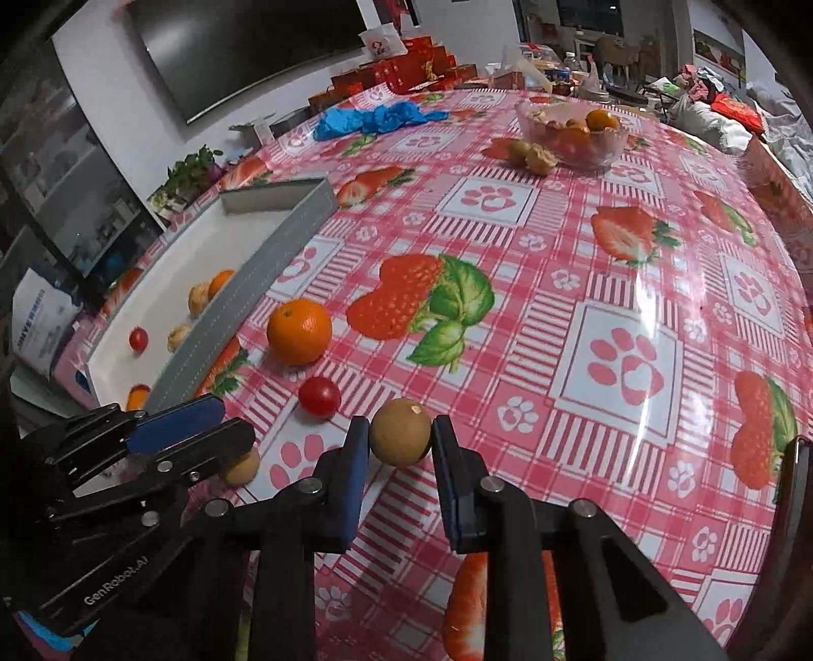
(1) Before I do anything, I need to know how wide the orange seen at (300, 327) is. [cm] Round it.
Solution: I'd say 4 centimetres.
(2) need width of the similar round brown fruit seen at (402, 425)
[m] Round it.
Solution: Around 0.02 metres across.
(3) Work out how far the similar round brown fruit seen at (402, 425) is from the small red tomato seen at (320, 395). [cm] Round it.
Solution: About 6 centimetres, straight-line.
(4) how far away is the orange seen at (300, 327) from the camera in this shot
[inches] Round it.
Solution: It's about 7 inches away.
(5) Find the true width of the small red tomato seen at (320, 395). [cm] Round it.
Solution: Roughly 2 centimetres.
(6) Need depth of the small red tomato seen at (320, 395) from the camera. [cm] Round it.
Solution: 15 centimetres.
